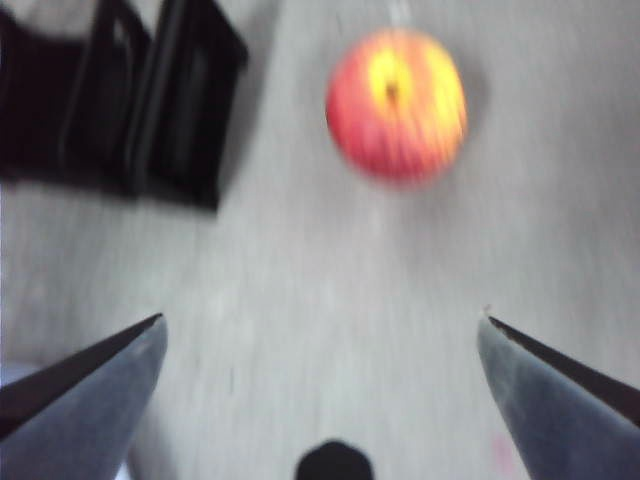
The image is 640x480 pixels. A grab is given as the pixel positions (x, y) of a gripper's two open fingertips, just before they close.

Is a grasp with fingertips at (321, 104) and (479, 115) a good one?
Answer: Yes

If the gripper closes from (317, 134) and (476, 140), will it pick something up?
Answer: Yes

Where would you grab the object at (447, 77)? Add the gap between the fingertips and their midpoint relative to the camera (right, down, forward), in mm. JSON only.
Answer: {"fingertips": [[316, 137], [479, 103]], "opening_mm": 90, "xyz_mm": [37, -65, 249]}

